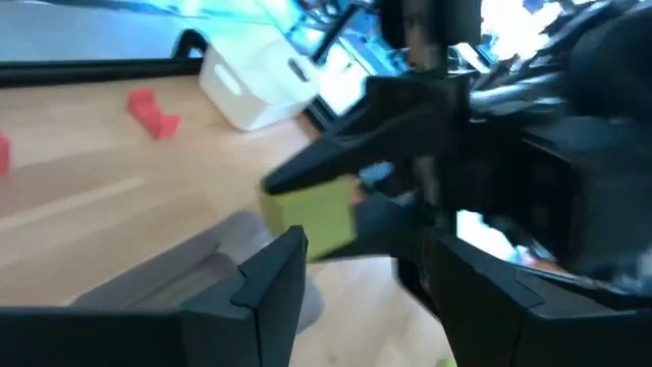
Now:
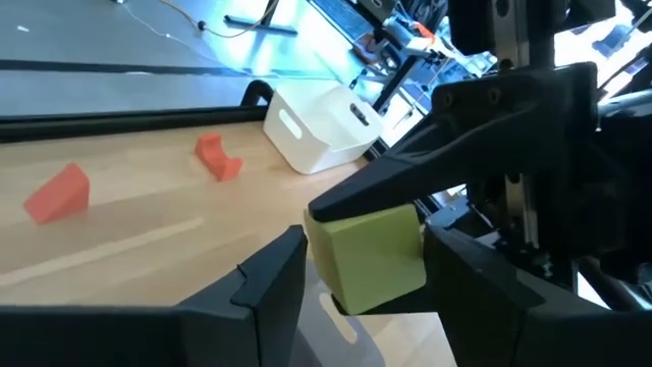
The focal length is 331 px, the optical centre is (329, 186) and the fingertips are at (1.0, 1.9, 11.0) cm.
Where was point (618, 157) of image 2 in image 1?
[488, 146]
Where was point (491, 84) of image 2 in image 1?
[401, 87]
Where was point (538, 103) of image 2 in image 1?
[433, 105]
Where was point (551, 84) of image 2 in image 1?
[441, 90]
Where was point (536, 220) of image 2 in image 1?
[433, 186]
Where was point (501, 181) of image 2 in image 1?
[409, 158]
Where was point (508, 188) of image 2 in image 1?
[415, 160]
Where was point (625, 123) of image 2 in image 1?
[490, 120]
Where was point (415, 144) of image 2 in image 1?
[347, 128]
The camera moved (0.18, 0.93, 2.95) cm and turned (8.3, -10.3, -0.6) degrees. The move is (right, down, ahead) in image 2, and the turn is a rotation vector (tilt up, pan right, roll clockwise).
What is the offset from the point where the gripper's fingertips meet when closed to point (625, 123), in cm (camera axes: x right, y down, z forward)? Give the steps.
In image 1: (490, 120)
Lens distortion: small
Corrected for the turn = (490, 120) rotated by (-8.3, 10.3, 0.6) degrees = (568, 166)
Shift in x = 568 - 625 = -57 px
Pixels from centre = 568 - 329 = 239 px
Depth = (focal length · move right - pixels from centre · move ahead) / shift = (331 · 0.18 - 239 · 2.95) / (-57) = (59.58 - 705.05) / (-57) = -645.47 / (-57) = 11.3 cm
Right of the camera ≈ 10.3 cm
Down from the camera ≈ -2.2 cm
From the fingertips = (right, down, depth) - fingertips = (10.3, -2.2, 11.3) - (1.0, 1.9, 11.0) = (9.3, -4.1, 0.3) cm
Between the fingers? no
